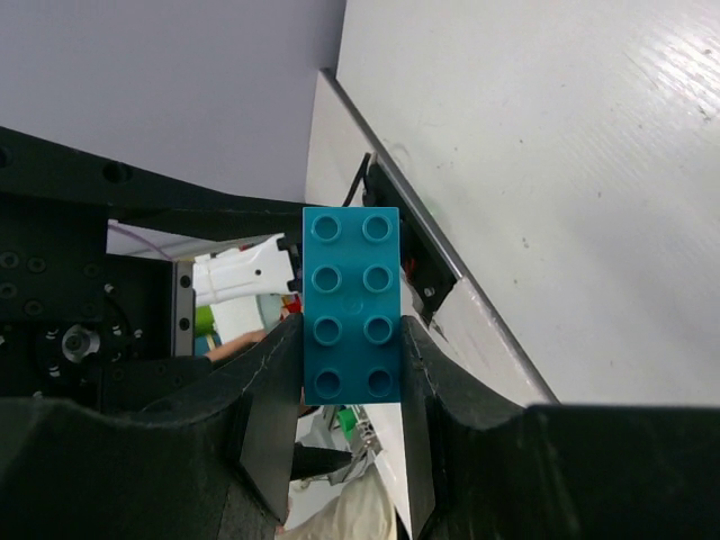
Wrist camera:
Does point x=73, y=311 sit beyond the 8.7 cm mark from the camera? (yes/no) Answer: Yes
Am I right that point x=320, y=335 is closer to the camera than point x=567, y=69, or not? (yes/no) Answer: Yes
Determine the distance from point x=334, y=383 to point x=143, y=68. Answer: Approx. 57.4 cm
